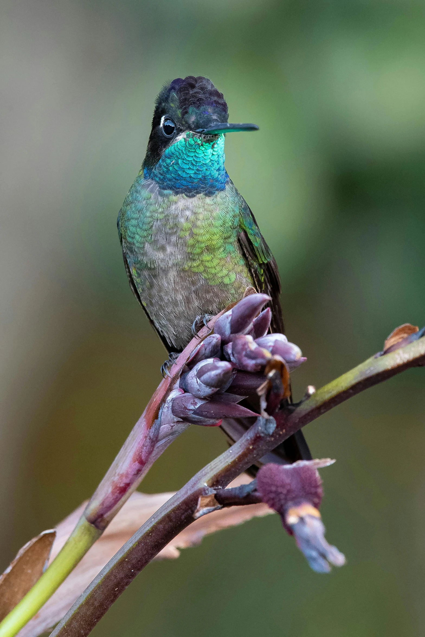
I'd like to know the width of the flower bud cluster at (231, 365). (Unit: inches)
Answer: approximately 1.0 in
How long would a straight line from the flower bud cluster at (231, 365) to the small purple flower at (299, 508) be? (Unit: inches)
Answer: approximately 1.7 in
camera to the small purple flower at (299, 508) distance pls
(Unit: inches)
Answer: approximately 7.2 in
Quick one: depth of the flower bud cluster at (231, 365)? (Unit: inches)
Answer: approximately 8.3 in
